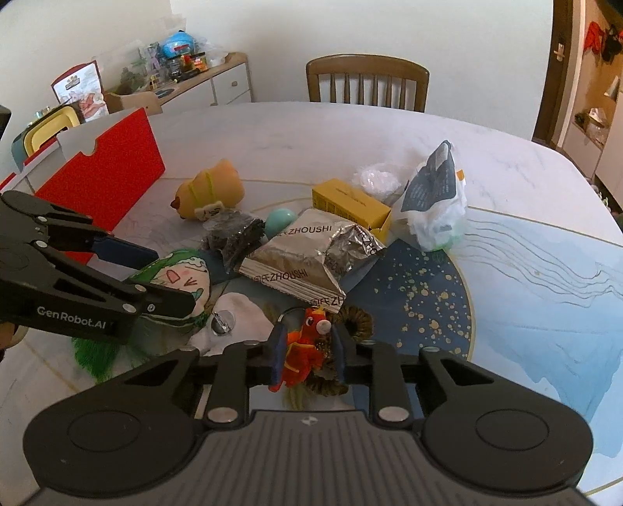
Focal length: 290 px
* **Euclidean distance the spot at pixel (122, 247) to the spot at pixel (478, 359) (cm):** 26.5
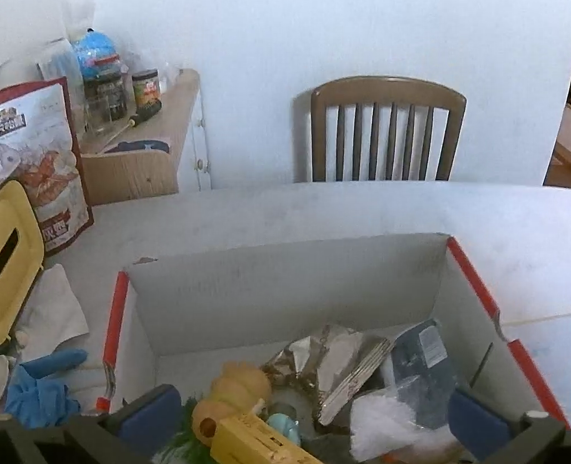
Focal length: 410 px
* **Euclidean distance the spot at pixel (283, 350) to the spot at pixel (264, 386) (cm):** 4.1
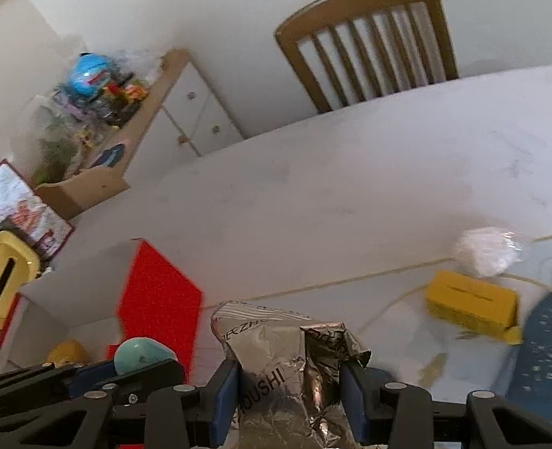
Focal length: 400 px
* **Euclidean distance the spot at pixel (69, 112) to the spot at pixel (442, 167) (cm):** 95.3
